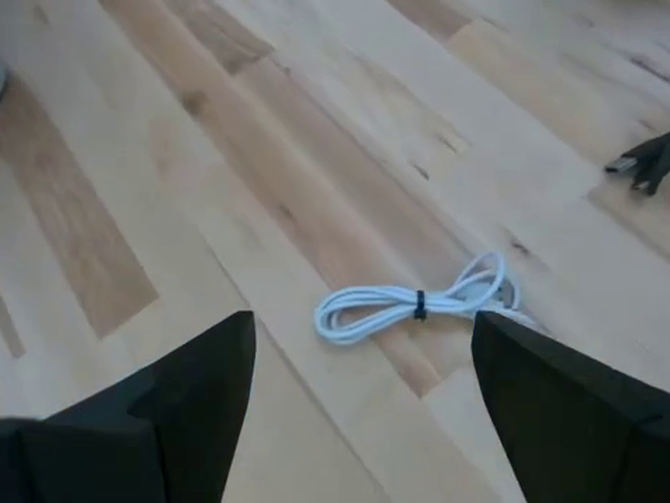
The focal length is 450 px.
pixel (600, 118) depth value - 294 millimetres
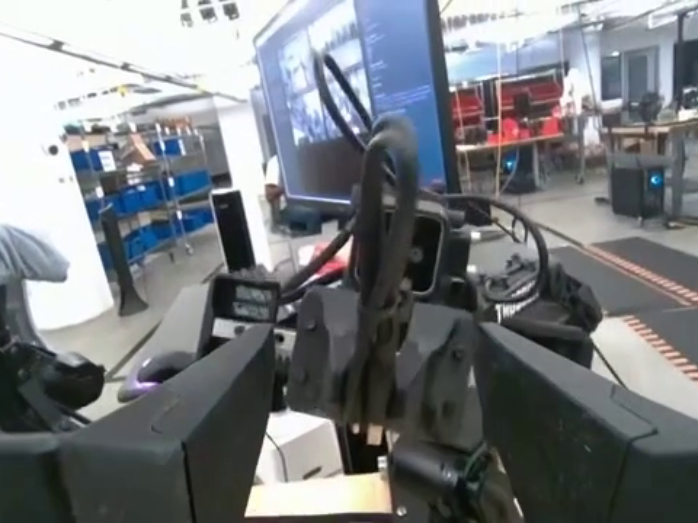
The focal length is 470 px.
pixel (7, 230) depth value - 1505 millimetres
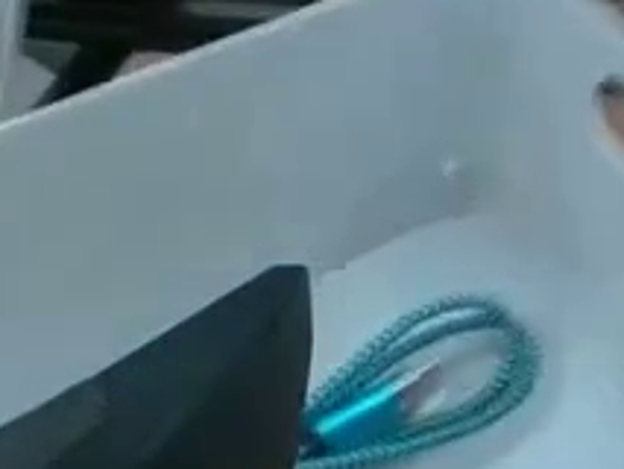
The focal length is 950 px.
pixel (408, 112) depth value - 235 millimetres
